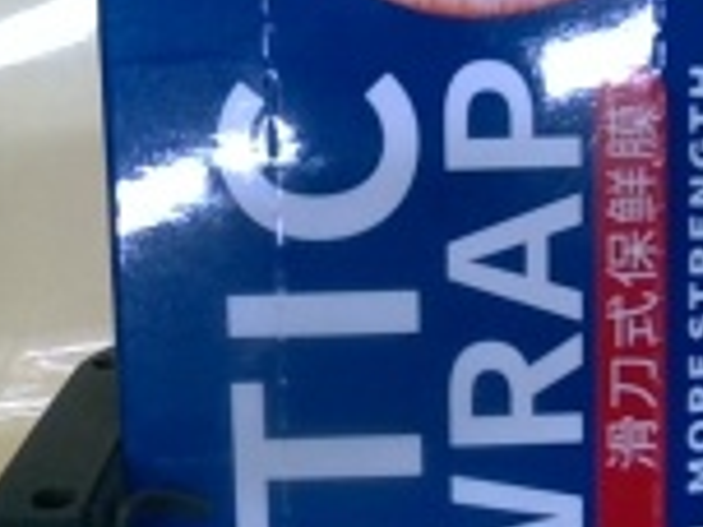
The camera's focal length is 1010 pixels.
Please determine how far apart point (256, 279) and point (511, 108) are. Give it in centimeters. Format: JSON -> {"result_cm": 2.3}
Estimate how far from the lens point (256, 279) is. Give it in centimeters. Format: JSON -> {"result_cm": 7.8}
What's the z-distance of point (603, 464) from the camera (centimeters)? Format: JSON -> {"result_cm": 8.0}
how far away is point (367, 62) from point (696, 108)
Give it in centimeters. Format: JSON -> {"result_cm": 2.6}
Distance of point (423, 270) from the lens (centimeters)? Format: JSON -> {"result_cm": 7.8}
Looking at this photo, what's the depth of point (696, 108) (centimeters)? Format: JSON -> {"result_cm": 7.9}
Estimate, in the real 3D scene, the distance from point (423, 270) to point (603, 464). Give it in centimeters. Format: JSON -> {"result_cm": 2.1}
